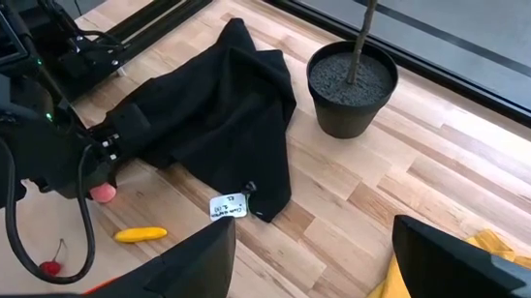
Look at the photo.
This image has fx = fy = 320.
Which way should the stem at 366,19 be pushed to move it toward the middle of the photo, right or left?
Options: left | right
left
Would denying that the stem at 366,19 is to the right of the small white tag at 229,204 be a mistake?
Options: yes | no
yes
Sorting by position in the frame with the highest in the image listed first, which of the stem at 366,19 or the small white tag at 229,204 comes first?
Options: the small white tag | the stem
the stem
